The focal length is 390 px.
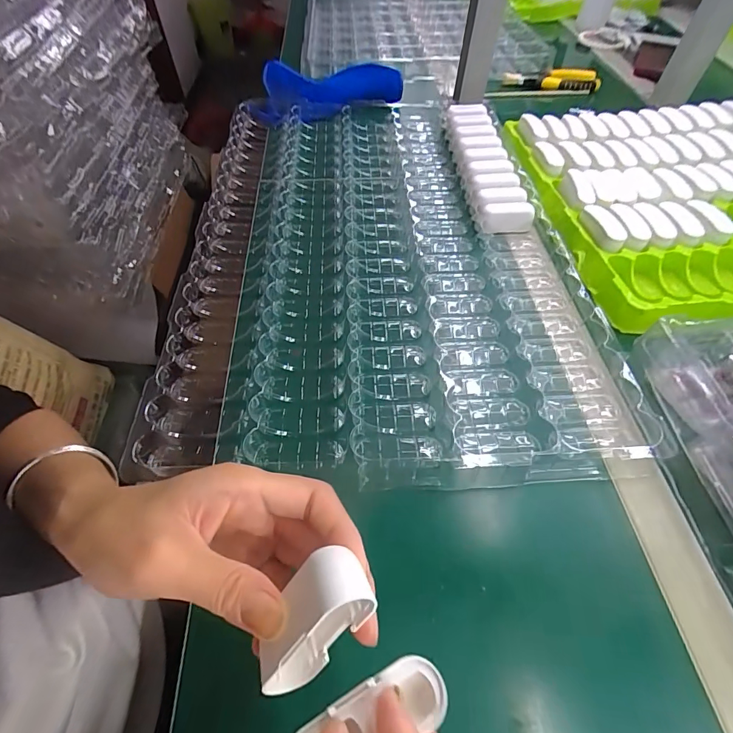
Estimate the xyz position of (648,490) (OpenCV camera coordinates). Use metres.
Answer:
(0.207, 0.091, 0.290)

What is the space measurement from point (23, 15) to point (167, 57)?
2004mm

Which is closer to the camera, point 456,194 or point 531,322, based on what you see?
point 531,322

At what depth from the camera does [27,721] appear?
0.238 m

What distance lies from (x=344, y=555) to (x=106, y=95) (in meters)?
0.970

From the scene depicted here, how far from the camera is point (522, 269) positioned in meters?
0.421

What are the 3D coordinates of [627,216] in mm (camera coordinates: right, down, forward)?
(292, -168, 440)

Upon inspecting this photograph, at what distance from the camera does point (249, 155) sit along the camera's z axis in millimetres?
543

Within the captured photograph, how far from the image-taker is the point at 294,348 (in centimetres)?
35.8

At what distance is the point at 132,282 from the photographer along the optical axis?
0.823 metres

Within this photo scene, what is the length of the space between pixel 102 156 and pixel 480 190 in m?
0.722

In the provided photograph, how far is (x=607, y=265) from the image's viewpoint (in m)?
0.390

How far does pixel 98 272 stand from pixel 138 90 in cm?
44.1

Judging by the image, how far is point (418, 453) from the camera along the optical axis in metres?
0.301

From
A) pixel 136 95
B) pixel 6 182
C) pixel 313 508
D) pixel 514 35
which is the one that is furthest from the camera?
pixel 136 95

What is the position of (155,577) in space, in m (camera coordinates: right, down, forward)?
(-0.083, 0.083, 0.153)

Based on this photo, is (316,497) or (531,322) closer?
(316,497)

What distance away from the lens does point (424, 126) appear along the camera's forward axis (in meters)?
0.596

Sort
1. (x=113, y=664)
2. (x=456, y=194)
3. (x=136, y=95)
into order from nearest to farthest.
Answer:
(x=113, y=664) < (x=456, y=194) < (x=136, y=95)

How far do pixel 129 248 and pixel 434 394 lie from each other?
2.621 feet

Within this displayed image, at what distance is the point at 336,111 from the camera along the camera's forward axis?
57.8cm

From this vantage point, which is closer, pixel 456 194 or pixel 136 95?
pixel 456 194

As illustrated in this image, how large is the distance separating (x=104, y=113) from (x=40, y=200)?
0.244 metres
